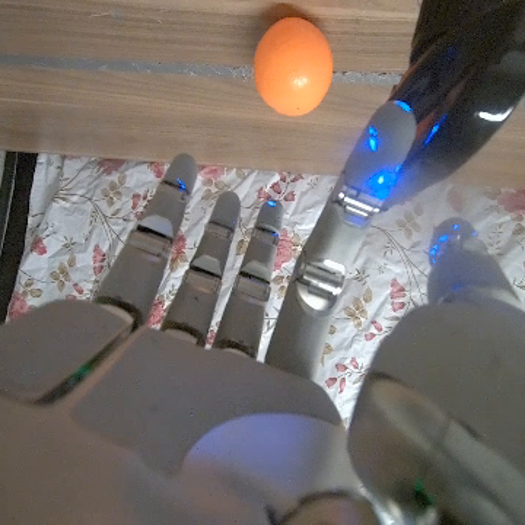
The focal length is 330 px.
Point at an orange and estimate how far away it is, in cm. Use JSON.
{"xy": [293, 64], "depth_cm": 28.0}
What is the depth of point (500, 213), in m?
0.58
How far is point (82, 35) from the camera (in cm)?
34.1
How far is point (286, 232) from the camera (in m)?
0.61
